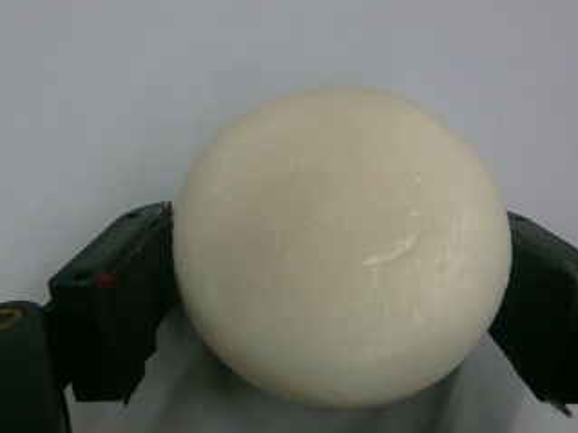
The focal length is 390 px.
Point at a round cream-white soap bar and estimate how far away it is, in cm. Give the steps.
Location: (343, 254)
Edges: (342, 89), (342, 406)
Span in pixels = 406 - 89 = 317 px
Real span ≈ 6.0 cm
Distance = focal length * real span / span in pixels = 390 * 6.0 / 317 = 7.4 cm
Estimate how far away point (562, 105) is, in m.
0.12
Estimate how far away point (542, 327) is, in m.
0.07
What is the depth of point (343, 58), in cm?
12.9
